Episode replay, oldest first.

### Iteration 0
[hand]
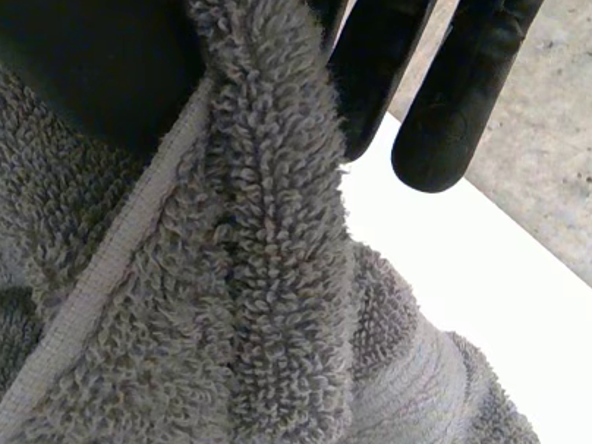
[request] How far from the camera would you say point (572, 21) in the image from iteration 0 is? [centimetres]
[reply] The distance between the lens and point (572, 21) in the image from iteration 0 is 54.6 centimeters.

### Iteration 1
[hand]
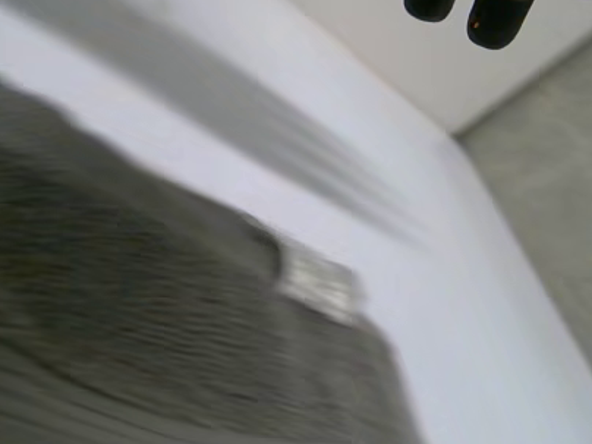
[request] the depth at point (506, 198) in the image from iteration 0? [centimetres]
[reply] Point (506, 198) in the image from iteration 0 appears at a camera distance of 61.1 centimeters.
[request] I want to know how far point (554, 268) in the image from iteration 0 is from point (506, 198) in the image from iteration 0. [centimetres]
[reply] As the crow flies, point (554, 268) in the image from iteration 0 to point (506, 198) in the image from iteration 0 is 8.6 centimeters.
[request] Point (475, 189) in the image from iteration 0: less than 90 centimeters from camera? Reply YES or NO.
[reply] YES.
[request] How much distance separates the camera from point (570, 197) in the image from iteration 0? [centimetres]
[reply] The camera is separated from point (570, 197) in the image from iteration 0 by 58.1 centimeters.
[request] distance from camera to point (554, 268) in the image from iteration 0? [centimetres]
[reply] The camera's distance to point (554, 268) in the image from iteration 0 comes out to 56.5 centimeters.
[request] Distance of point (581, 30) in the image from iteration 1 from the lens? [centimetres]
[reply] Looking through the camera, point (581, 30) in the image from iteration 1 is about 78.7 centimeters away.
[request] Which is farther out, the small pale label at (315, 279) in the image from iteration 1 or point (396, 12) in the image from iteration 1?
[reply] Comparing point (396, 12) in the image from iteration 1 and the small pale label at (315, 279) in the image from iteration 1, the more distant object is point (396, 12) in the image from iteration 1.
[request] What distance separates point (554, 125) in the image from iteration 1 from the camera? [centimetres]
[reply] The depth of point (554, 125) in the image from iteration 1 is 79.6 centimeters.
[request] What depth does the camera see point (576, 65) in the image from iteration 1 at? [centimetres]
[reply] The distance from the camera to point (576, 65) in the image from iteration 1 is 80.7 centimeters.
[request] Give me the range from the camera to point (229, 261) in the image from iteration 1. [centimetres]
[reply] Point (229, 261) in the image from iteration 1 lies at roughly 27.2 centimeters from the camera.
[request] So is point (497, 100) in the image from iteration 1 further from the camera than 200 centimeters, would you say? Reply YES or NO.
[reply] NO.
